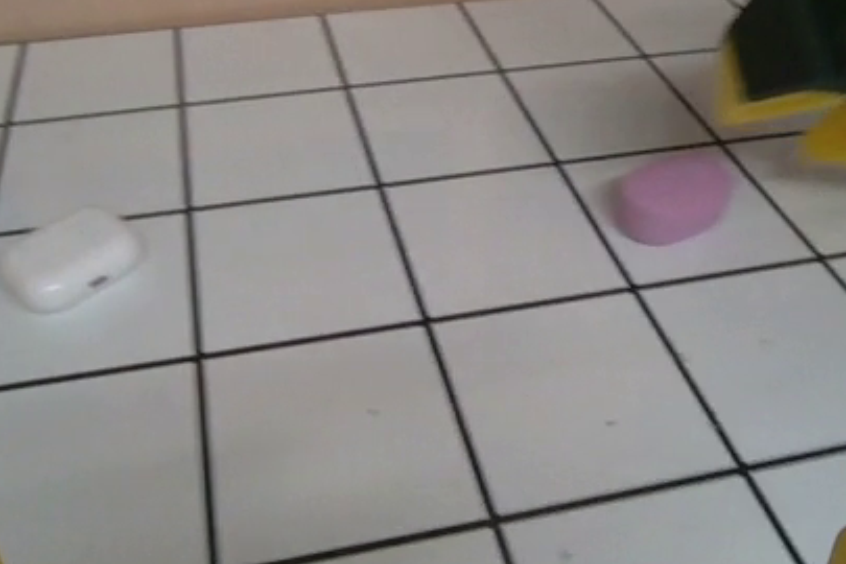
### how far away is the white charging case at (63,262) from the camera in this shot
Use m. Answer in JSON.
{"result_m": 0.368}

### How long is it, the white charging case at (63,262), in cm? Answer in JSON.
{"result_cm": 5.8}

